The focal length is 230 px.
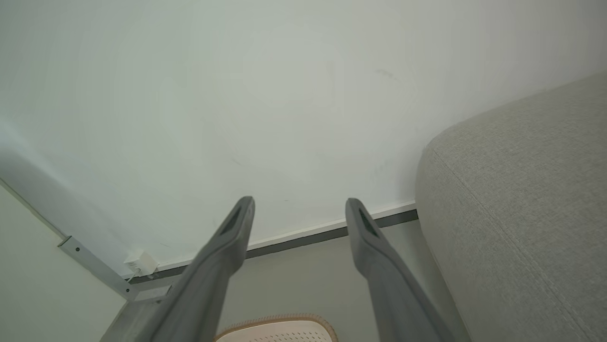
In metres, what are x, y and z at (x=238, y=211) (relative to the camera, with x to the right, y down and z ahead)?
(-0.027, 0.009, 0.097)

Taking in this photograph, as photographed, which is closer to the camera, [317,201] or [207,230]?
[317,201]

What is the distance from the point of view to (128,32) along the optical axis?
1.605 feet

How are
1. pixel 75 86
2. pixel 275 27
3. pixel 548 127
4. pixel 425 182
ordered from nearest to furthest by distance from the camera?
1. pixel 548 127
2. pixel 425 182
3. pixel 275 27
4. pixel 75 86

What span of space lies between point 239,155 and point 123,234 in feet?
2.084

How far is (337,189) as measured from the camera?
0.672 m

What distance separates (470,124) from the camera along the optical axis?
376mm

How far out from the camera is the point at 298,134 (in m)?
0.587

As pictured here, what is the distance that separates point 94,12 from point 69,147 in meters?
0.420

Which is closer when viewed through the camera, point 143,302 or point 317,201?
point 317,201

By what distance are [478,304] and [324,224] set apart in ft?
1.663

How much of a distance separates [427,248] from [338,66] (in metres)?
0.511

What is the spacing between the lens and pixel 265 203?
724 mm

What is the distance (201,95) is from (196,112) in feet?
0.161

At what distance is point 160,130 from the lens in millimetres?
616

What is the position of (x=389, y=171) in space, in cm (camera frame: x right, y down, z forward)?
(23.5, -4.8, 62.5)

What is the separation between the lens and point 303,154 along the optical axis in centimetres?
61.8

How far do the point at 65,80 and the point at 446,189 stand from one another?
902 mm

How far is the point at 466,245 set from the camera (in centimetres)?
28.0

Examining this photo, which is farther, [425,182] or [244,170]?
[244,170]

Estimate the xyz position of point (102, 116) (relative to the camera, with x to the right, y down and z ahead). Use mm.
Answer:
(-545, -199, 608)

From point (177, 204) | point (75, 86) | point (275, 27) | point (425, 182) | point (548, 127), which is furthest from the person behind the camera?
point (177, 204)

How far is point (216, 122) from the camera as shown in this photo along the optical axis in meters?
0.589
